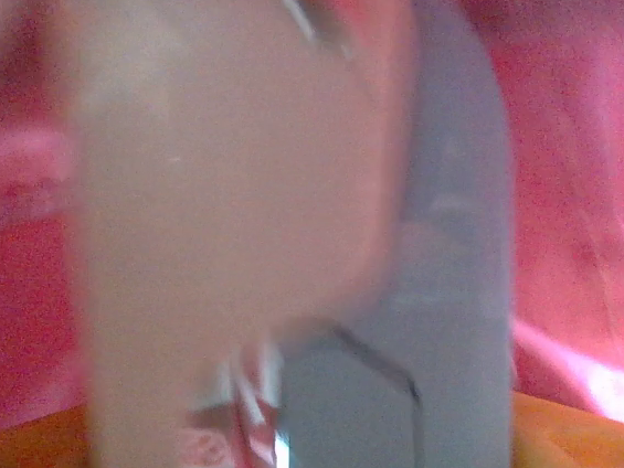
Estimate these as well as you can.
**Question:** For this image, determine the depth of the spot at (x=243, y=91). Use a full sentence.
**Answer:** The photo places the spot at (x=243, y=91) at a depth of 56mm.

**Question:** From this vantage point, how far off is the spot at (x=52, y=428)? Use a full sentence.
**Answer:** In this image, the depth of the spot at (x=52, y=428) is roughly 70mm.

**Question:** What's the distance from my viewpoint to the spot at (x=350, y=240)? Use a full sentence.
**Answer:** The distance from the camera to the spot at (x=350, y=240) is 60mm.

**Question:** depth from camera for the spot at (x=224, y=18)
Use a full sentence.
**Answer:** The estimated depth of the spot at (x=224, y=18) from the camera is 54mm.

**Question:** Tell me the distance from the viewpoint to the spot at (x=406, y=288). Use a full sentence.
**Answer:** The distance between the camera and the spot at (x=406, y=288) comes out to 61mm.

